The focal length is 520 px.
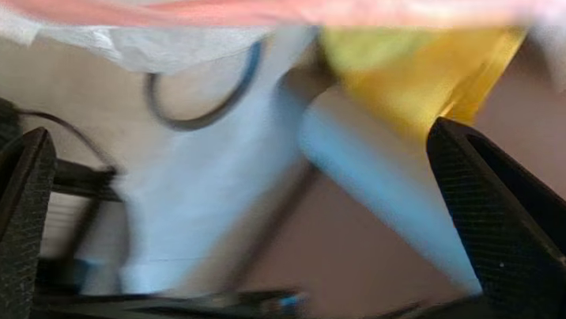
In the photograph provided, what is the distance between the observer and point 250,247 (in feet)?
4.555

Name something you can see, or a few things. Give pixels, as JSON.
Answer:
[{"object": "yellow bag", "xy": [422, 70]}, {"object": "hem", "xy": [247, 7]}]

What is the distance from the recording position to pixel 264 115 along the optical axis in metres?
1.161

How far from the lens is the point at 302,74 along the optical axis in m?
1.145

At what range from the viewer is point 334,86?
1111 millimetres

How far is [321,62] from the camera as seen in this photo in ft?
3.798

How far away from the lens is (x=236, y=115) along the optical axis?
1.076 m
